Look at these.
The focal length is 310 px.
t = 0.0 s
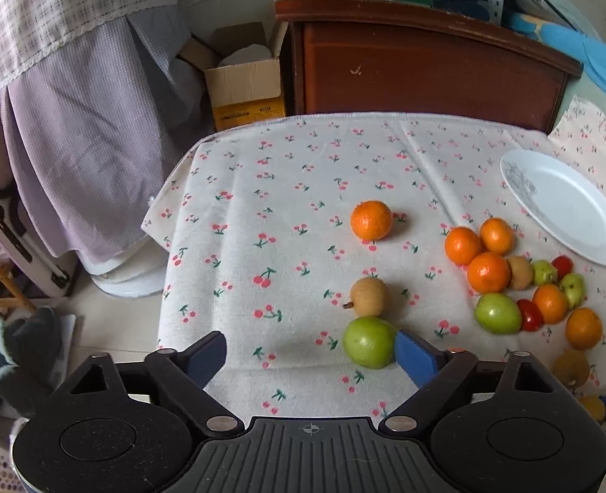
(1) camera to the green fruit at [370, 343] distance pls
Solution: About 154 mm
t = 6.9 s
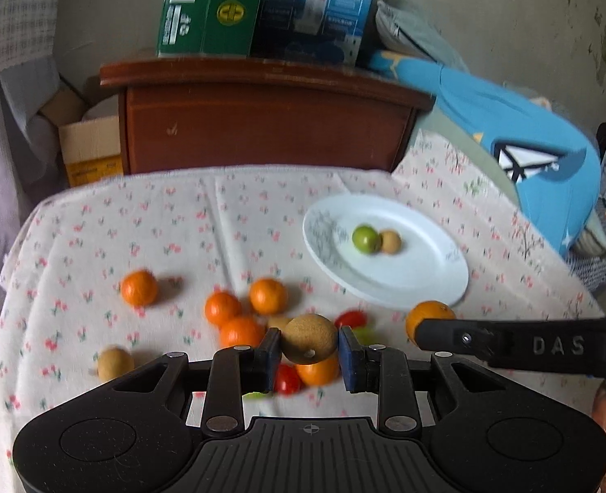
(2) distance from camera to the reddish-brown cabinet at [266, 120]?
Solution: About 392 mm
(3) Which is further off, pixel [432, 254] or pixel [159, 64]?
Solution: Pixel [432, 254]
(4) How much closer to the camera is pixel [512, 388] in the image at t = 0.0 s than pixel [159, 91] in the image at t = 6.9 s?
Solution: 249 mm
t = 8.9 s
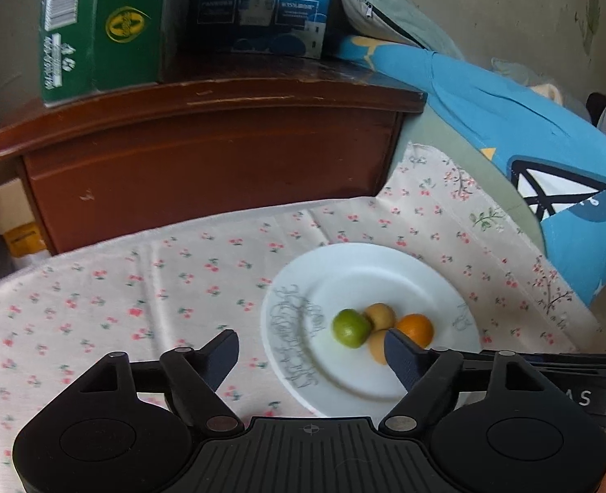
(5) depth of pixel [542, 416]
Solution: About 47 mm
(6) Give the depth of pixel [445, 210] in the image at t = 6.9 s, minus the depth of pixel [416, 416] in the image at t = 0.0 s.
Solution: 374 mm
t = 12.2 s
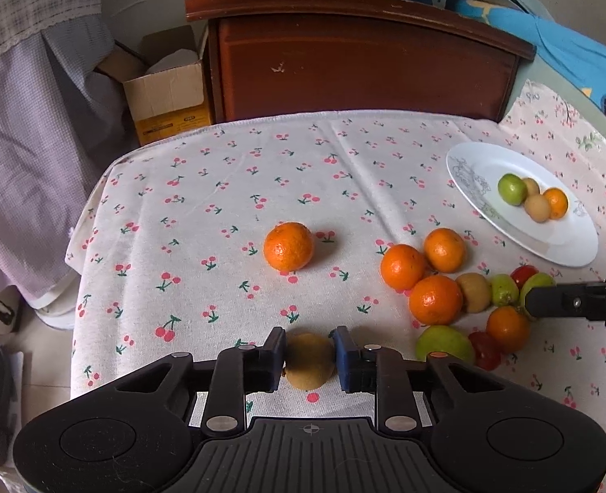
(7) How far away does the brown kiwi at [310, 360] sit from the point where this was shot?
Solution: About 129 mm
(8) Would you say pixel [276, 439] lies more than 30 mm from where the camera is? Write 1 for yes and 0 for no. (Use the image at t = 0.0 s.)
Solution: 1
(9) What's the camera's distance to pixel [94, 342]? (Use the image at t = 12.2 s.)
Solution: About 154 mm
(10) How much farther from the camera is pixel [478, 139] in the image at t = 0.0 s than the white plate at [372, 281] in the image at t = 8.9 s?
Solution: 50 mm
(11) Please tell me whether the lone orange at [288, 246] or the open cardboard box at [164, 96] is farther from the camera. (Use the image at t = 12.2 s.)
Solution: The open cardboard box
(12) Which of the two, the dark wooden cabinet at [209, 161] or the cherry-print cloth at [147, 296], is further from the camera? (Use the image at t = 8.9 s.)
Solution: The dark wooden cabinet
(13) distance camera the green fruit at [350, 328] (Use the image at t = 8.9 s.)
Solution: About 231 mm
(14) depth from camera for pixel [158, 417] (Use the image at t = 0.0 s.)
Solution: About 57 mm
